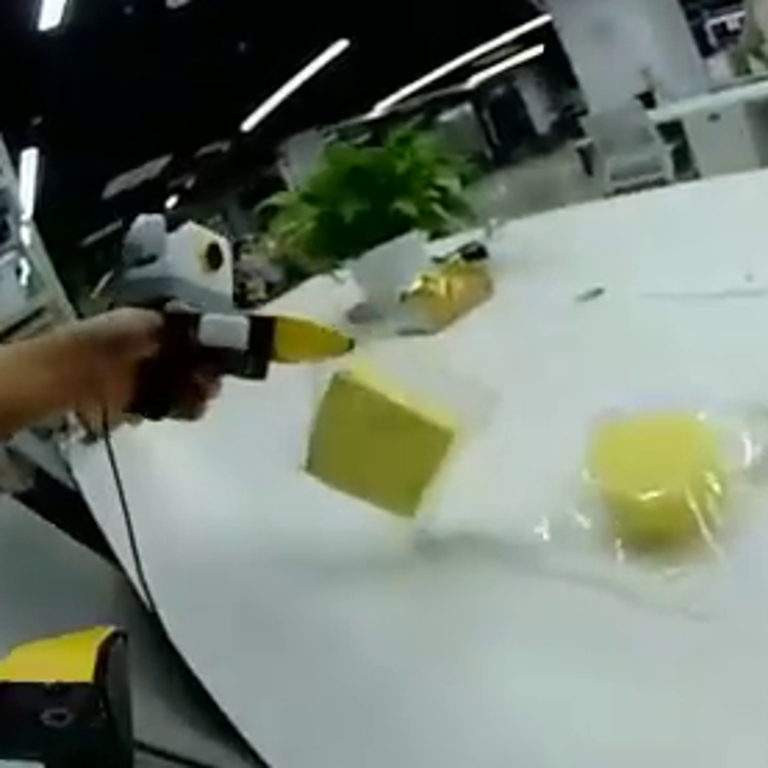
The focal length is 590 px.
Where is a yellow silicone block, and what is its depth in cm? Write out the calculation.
Position in the image: (378, 444)
Edges: (321, 413), (437, 471)
Size in pixels = sqrt((437 - 321)^2 + (471 - 413)^2) = 130 px
Real size: about 8.1 cm
Distance from the camera = focal length * real size / size in pixels = 590 * 8.1 / 130 = 36.8 cm
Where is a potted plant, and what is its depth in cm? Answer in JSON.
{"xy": [372, 209], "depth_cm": 94.8}
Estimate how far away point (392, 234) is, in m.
0.983
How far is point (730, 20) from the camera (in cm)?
442.4
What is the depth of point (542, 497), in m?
0.395
